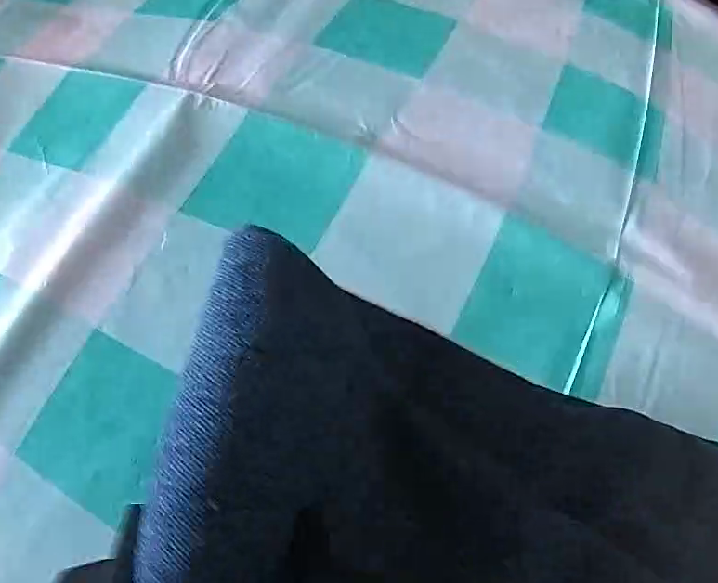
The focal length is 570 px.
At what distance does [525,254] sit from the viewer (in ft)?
0.685

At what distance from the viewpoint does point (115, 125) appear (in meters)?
0.238

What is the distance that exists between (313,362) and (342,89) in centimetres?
16.5

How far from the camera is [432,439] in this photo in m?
0.150

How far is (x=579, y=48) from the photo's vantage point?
0.268 meters

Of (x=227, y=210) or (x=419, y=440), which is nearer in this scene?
(x=419, y=440)

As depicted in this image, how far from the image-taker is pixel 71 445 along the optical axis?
17.3 centimetres

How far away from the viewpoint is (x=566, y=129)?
0.240 metres

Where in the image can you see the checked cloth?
(126, 138)

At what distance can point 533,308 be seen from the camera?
0.199m

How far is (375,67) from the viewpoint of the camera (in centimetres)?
25.4

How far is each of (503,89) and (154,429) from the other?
0.209 m

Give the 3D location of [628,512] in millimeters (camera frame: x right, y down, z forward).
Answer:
(82, 59, 145)

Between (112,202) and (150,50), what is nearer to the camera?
(112,202)

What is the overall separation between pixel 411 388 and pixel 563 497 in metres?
0.054

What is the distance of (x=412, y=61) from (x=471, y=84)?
0.029 m

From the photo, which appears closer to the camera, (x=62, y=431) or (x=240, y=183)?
(x=62, y=431)

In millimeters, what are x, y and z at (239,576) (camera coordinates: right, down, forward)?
(-20, 49, 89)
